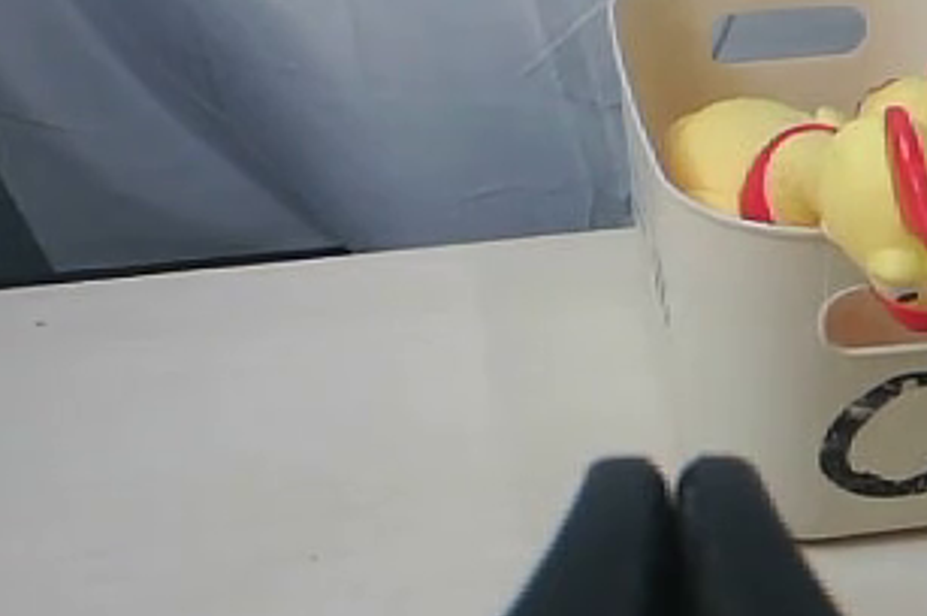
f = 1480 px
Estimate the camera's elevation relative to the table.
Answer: It's 15.4 in up.
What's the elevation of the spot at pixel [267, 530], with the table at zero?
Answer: Its height is 0.0 in.
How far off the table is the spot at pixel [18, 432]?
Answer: Its height is 0.0 in.
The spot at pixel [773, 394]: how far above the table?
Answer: Its height is 3.0 in.
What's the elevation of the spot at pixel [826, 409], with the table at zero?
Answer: Its height is 2.7 in.
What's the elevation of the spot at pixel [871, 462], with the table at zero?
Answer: Its height is 1.7 in.
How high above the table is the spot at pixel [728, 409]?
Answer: Its height is 2.4 in.
